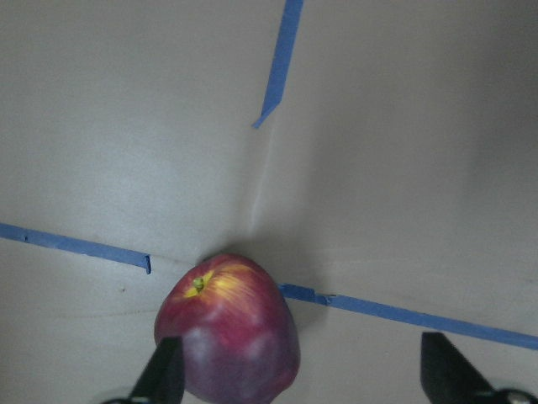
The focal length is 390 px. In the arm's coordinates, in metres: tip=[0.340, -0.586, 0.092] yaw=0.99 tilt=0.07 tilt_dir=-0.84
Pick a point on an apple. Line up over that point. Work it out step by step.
Apple: at (227, 309)
Spot straight below the gripper: (291, 264)
Error right in the image ≈ -0.036 m
Error up in the image ≈ -0.004 m
Image right, in the arm's axes = (cos(yaw), sin(yaw)) = (cos(0.99), sin(0.99)) = (0.549, 0.836)
Image up, in the arm's axes = (-sin(yaw), cos(yaw)) = (-0.836, 0.549)
Move = error right × image right + error up × image up = -0.036 × (0.549, 0.836) + (-0.004) × (-0.836, 0.549) = (-0.016, -0.032) m
Goal = tip + move = (0.340, -0.586) + (-0.016, -0.032) = (0.324, -0.618) m
Length of the move = √((-0.016)² + (-0.032)²) = 0.036 m
Lined up already (within 0.02 m)? 0.036 ≥ 0.02, so no
